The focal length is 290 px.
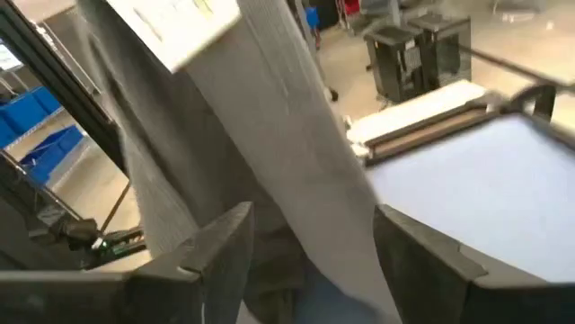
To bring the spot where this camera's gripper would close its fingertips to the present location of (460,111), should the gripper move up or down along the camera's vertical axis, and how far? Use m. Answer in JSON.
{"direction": "up", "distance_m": 0.128}

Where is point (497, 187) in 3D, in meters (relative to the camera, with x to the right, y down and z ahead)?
(0.332, 0.038, 0.456)

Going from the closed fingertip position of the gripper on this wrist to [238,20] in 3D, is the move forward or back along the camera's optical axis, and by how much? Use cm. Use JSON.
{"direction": "forward", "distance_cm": 4.1}

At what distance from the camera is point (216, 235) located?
0.076 meters

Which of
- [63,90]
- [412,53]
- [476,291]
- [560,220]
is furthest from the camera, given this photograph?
[412,53]

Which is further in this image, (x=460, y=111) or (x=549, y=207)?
(x=460, y=111)

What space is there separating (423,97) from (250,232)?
29.45 inches

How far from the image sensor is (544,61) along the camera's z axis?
1.937m

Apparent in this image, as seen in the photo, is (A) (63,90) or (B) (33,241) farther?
(B) (33,241)

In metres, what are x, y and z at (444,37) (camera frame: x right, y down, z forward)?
(0.988, -0.789, 1.816)

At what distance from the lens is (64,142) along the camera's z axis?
12.048 feet

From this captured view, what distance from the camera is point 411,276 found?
79mm

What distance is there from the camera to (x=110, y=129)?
51.6cm

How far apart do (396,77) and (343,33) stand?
223.1cm

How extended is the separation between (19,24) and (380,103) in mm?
2164

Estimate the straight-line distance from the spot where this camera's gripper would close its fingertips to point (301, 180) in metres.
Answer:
0.076

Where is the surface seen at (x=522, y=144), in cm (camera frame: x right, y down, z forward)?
(40.7, -3.2, 49.8)

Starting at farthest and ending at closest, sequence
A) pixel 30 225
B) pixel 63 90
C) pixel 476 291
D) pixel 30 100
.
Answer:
pixel 30 100 → pixel 30 225 → pixel 63 90 → pixel 476 291

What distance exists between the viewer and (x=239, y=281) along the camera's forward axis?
3.36 inches

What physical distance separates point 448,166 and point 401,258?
509 millimetres

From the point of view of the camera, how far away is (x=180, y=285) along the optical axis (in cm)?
4.8

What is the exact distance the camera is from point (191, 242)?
0.072 m

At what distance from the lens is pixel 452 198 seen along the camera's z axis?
0.471m

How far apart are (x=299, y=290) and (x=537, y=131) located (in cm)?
49.1

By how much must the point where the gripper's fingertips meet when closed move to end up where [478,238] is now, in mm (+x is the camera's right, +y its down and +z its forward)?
(260, 87, 299)

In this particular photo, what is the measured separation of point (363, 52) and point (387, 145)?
2.853 meters

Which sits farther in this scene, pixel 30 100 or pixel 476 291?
pixel 30 100
